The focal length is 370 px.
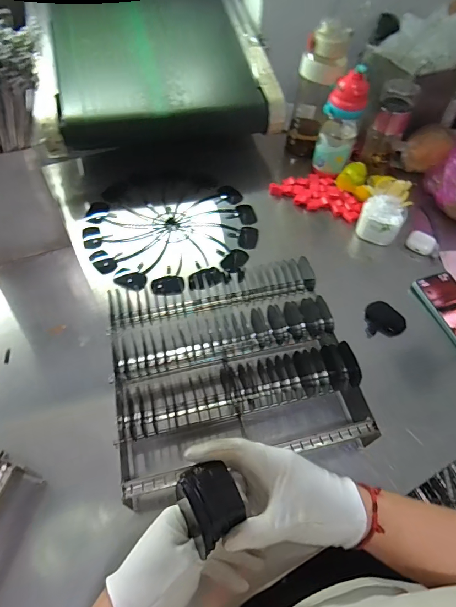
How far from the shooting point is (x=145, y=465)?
0.53 m

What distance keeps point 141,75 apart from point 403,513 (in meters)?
0.85

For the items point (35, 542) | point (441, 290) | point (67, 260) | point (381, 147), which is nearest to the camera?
point (35, 542)

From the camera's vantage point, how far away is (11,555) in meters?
0.48

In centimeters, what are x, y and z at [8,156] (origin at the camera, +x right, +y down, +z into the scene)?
(-31.0, -20.7, 52.7)

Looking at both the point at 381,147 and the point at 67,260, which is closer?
the point at 67,260

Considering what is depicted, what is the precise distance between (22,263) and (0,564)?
0.45m

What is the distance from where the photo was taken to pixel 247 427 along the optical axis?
56.1cm

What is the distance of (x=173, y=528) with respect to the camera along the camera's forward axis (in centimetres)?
31.8

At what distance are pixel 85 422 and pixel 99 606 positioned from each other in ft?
1.15

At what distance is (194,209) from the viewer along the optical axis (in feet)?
2.51

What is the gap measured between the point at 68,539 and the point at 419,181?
947 millimetres

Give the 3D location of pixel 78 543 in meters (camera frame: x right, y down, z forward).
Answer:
(-0.220, 0.353, 0.549)

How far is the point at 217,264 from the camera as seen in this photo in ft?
2.22

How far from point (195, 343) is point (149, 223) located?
0.900 feet

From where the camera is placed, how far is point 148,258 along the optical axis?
0.67 meters

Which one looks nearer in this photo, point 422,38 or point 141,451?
point 141,451

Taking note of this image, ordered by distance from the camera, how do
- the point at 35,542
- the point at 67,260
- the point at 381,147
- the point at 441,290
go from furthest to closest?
the point at 381,147, the point at 67,260, the point at 441,290, the point at 35,542

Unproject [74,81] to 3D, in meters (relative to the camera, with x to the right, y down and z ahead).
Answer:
(-0.300, -0.435, 0.729)

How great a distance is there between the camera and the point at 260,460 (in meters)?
0.33

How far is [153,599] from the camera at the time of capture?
0.28 metres

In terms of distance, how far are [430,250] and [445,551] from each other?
532mm
